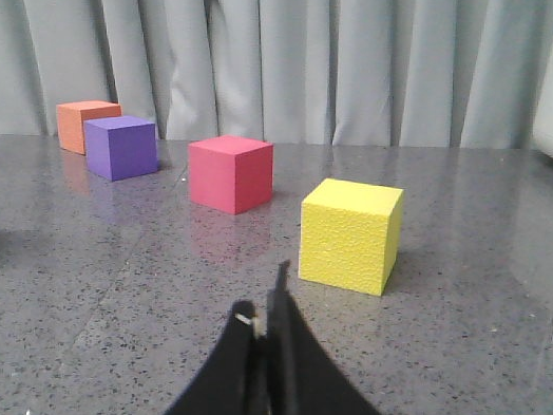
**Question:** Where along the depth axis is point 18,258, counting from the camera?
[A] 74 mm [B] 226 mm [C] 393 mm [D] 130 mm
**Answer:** C

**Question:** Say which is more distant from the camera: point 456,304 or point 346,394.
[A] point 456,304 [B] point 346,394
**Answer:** A

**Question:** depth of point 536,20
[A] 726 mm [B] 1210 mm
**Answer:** A

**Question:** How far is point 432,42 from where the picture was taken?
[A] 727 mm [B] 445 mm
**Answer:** A

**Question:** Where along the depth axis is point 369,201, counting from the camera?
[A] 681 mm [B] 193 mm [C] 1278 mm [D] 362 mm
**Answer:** D

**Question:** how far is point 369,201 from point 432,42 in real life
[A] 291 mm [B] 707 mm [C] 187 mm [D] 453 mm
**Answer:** D

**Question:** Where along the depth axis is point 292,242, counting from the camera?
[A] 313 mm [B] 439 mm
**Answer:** B

